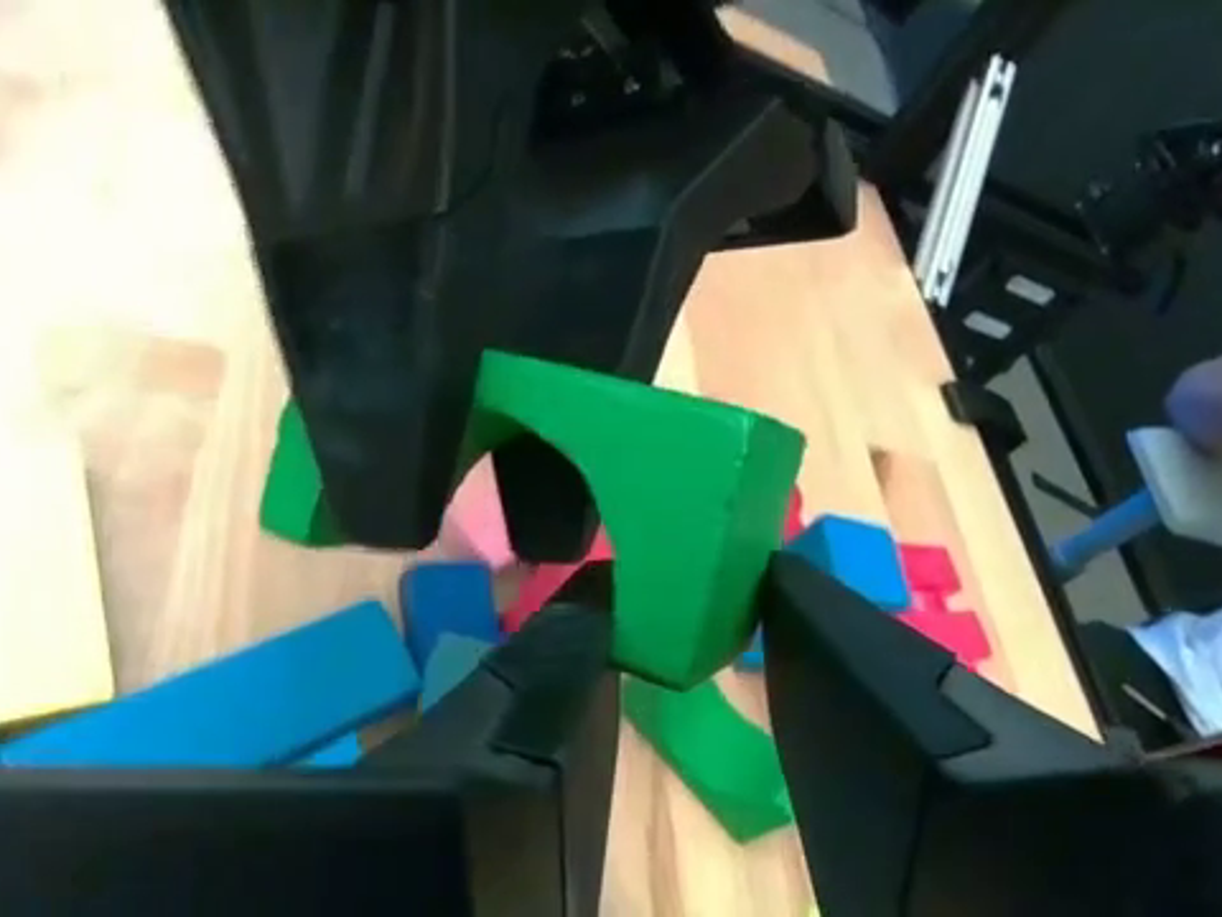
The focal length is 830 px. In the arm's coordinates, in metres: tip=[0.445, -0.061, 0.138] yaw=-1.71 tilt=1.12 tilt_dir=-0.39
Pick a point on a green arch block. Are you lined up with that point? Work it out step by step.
Green arch block: at (665, 497)
Spot straight below the gripper: (683, 611)
Error right in the image ≈ -0.018 m
Error up in the image ≈ -0.004 m
Image right, in the arm's axes = (cos(yaw), sin(yaw)) = (cos(-1.71), sin(-1.71)) = (-0.139, -0.990)
Image up, in the arm's axes = (-sin(yaw), cos(yaw)) = (0.990, -0.139)
Move = error right · image right + error up · image up = -0.018 · (-0.139, -0.990) + (-0.004) · (0.990, -0.139) = (-0.001, 0.018) m
Target = tip + move = (0.445, -0.061) + (-0.001, 0.018) = (0.444, -0.043) m
Distance to move = √((-0.001)² + 0.018²) = 0.018 m
Lined up (within 0.02 m)? 0.018 < 0.02, so yes
